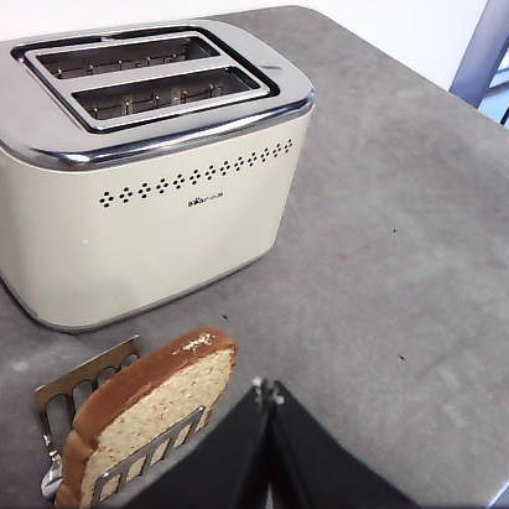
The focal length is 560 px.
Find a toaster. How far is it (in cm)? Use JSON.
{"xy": [129, 175], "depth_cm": 35.9}
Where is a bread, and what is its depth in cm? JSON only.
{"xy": [154, 404], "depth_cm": 29.2}
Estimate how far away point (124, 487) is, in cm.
38.1
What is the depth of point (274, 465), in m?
0.110
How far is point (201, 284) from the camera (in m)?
0.505
